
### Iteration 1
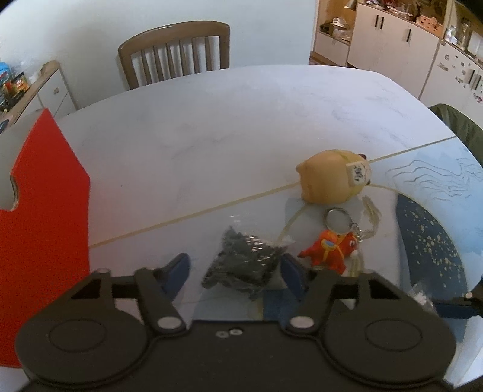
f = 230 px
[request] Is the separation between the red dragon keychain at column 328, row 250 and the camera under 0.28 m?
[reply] Yep.
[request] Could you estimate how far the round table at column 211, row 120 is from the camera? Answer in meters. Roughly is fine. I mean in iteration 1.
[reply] 0.28 m.

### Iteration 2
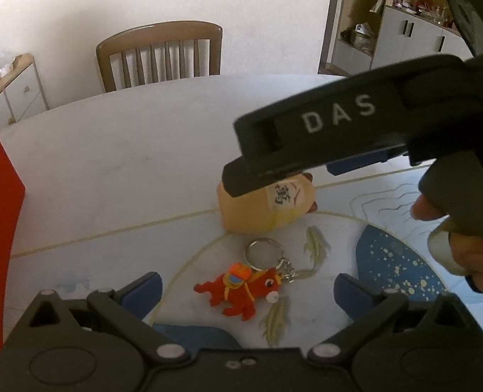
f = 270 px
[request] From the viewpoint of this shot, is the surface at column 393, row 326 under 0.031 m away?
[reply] Nope.
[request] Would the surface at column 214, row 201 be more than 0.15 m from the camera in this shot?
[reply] Yep.

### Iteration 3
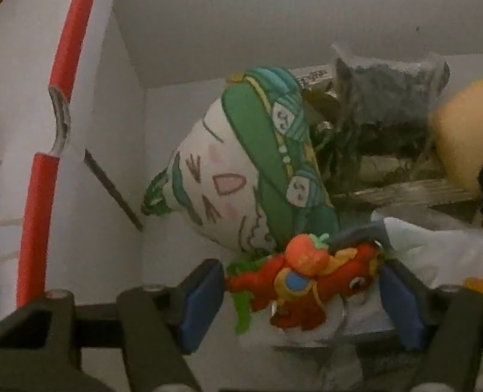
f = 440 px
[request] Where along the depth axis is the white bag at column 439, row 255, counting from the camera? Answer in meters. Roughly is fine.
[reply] 0.14 m.
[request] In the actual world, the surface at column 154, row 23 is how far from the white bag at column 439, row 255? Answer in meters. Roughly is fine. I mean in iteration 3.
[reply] 0.19 m.
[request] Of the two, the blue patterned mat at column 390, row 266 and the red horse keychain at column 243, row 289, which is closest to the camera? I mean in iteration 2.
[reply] The red horse keychain.
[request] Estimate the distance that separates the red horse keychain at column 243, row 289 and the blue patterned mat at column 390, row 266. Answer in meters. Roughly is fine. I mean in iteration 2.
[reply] 0.12 m.
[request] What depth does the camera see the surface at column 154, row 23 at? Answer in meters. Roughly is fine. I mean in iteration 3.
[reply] 0.23 m.
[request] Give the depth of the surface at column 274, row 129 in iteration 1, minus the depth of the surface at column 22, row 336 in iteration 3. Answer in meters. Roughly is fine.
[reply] 0.18 m.
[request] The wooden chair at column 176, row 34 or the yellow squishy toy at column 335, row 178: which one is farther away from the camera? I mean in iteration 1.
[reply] The wooden chair.
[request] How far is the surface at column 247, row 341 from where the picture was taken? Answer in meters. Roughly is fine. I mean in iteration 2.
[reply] 0.15 m.
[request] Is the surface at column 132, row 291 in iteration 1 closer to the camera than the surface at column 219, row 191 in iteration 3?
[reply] Yep.
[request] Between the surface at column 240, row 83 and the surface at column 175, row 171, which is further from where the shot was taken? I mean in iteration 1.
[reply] The surface at column 240, row 83.
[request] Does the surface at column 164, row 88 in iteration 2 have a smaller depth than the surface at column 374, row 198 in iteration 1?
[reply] Nope.
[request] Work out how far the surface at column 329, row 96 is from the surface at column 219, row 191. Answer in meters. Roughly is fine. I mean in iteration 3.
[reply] 0.07 m.
